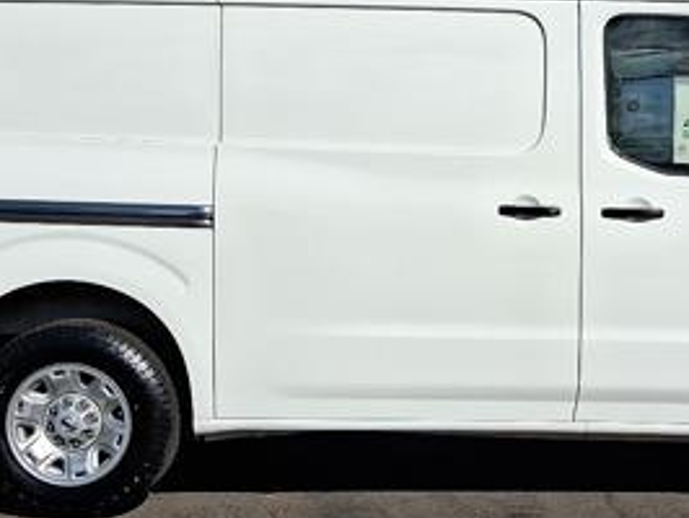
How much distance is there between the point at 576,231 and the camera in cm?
545

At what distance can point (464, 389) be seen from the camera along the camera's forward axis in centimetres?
559

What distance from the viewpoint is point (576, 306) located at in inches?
216

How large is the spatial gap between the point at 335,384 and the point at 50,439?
44.6 inches

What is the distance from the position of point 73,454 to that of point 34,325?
53cm

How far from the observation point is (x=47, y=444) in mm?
5869

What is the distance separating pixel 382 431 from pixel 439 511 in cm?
44

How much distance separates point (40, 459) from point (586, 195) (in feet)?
7.72

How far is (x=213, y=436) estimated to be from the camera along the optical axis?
5.84 meters

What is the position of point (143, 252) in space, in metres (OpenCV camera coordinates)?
(-0.76, -0.03, 5.73)

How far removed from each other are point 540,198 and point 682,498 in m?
1.47

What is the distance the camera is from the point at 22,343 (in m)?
5.79

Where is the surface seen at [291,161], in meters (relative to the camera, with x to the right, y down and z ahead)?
(-0.20, -0.37, 5.64)

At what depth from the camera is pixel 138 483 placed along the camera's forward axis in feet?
19.0

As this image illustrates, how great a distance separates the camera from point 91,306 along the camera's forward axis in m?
5.89

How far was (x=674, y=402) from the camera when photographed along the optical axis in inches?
216

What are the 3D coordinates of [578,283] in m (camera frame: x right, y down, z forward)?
(0.89, 0.09, 5.48)

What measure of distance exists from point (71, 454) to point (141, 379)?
0.44 meters
